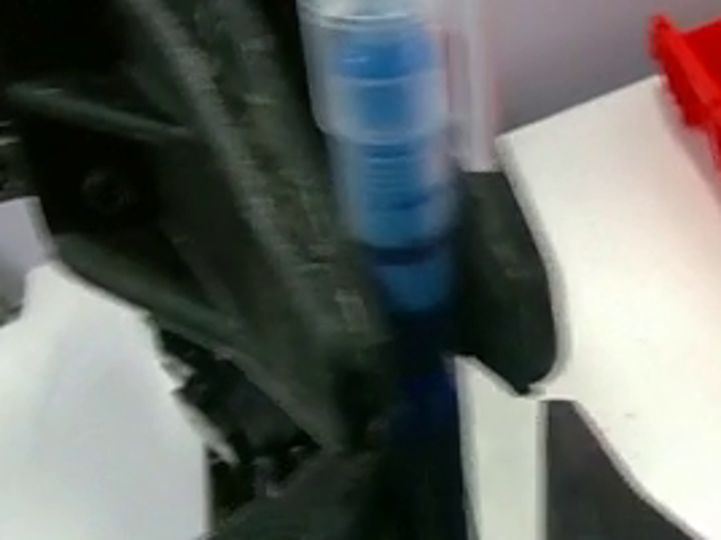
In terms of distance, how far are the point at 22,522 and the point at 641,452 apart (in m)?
0.36

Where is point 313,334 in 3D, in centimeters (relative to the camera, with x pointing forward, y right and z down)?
(10.3, -0.4, 0.6)

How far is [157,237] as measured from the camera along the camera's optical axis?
0.15m

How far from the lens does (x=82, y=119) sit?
0.14m

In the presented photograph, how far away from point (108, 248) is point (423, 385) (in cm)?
5.9

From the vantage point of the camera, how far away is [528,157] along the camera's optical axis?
69.8 centimetres

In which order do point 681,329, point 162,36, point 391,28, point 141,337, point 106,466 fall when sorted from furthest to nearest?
1. point 141,337
2. point 106,466
3. point 681,329
4. point 162,36
5. point 391,28

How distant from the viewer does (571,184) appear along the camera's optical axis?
66.2cm

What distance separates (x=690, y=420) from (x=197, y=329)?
1.349 feet

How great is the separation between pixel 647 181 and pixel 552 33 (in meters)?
0.15

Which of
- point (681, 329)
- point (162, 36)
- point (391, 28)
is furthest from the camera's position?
point (681, 329)

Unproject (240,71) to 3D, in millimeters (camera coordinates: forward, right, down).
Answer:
(108, -12, -20)

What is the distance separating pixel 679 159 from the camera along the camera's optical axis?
0.64 metres

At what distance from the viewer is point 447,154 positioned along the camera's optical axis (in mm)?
97

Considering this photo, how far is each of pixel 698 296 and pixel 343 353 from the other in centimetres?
49.0

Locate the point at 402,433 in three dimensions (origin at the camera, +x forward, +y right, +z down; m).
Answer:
(0.111, 0.005, 0.017)

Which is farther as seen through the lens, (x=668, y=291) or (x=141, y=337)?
(x=141, y=337)

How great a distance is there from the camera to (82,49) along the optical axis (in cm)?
14.7

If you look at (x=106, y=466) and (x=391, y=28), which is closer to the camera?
(x=391, y=28)

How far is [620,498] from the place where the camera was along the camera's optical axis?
0.10 m

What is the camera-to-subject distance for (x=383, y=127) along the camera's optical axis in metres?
0.09

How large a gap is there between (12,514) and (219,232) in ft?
1.87
